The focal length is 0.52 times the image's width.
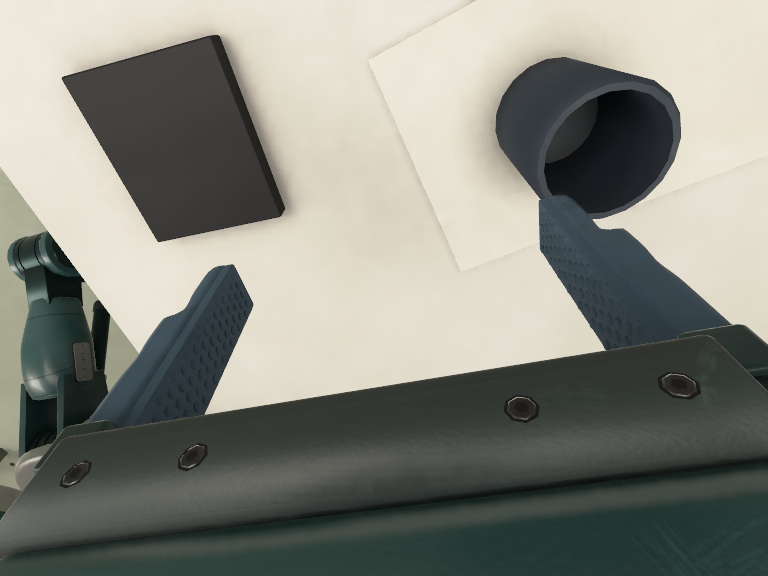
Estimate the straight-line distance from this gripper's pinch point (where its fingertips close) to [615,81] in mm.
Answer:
185

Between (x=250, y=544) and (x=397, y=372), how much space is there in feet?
1.583

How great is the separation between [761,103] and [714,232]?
0.394ft

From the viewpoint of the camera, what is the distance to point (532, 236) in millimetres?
412

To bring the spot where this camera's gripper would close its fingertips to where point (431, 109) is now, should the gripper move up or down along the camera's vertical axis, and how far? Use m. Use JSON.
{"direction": "up", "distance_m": 0.139}

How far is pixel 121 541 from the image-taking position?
57 mm

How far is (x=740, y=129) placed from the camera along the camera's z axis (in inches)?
13.87

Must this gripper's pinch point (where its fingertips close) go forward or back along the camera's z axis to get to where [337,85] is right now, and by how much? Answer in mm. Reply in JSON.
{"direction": "forward", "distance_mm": 190}

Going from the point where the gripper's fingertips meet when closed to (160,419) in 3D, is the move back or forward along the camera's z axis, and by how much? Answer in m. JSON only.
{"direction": "back", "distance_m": 0.052}

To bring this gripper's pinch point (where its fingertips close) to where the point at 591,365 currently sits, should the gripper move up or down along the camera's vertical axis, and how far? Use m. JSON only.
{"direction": "down", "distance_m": 0.023}

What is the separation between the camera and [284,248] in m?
0.429

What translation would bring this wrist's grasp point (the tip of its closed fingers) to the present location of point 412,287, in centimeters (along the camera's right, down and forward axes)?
(3.1, 1.1, 30.0)

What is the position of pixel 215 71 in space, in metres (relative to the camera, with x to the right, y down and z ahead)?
(-0.131, -0.168, 0.320)

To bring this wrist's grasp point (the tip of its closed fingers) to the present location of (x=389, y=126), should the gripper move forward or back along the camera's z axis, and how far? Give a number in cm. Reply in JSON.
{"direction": "forward", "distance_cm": 20.7}

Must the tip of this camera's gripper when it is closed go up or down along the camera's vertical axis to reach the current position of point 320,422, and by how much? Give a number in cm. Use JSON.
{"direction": "down", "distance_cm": 3.3}

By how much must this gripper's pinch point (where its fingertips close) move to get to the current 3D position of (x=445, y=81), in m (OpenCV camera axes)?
(0.050, -0.157, 0.184)

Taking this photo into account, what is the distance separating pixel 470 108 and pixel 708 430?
0.344 meters

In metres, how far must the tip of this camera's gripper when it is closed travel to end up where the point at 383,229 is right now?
0.266

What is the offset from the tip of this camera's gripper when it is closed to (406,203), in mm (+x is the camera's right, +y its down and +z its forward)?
(21, -70, 246)

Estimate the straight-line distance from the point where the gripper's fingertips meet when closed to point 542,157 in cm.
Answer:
15.8
